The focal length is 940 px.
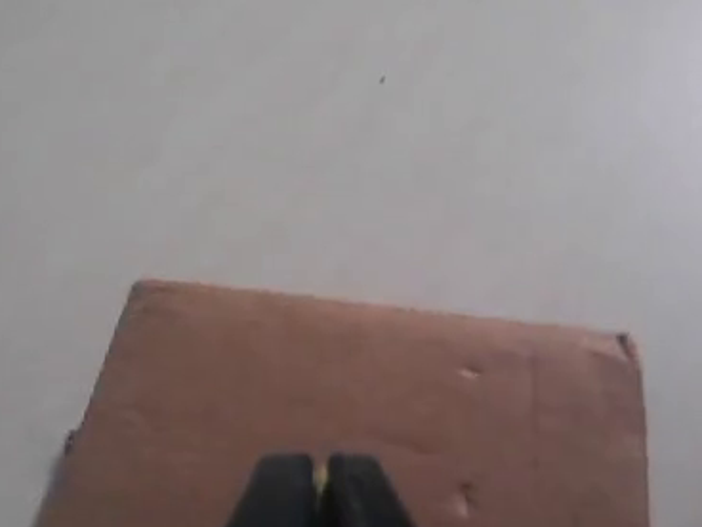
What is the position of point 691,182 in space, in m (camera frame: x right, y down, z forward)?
(0.139, -0.033, 0.391)

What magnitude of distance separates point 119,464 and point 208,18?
0.315 meters

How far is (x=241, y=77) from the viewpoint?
45.4cm

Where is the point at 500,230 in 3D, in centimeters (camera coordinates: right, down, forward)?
(6.1, -1.4, 38.5)

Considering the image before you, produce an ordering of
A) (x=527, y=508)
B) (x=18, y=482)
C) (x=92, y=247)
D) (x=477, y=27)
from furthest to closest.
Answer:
(x=477, y=27) → (x=92, y=247) → (x=18, y=482) → (x=527, y=508)

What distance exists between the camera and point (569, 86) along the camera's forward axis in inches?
16.93

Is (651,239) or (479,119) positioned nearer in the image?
(651,239)

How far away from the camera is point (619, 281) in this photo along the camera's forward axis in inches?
14.38

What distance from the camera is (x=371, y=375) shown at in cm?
22.7

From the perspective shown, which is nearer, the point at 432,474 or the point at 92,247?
the point at 432,474

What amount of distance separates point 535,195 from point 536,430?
0.638 ft

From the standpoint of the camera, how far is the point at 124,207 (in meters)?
0.411

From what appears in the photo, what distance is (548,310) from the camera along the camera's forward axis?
360 mm

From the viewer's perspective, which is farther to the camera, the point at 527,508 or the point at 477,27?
the point at 477,27

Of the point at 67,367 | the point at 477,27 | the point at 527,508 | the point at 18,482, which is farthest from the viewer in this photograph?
the point at 477,27

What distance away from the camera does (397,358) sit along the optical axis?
22.9 centimetres

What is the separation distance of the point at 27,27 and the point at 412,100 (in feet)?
0.710

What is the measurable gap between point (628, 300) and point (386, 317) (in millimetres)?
156

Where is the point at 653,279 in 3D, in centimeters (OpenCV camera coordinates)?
(11.5, 0.6, 36.5)

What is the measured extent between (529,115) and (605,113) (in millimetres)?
33

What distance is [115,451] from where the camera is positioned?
0.736ft

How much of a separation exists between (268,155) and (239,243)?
0.050 meters

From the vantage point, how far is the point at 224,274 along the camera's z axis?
0.384 metres
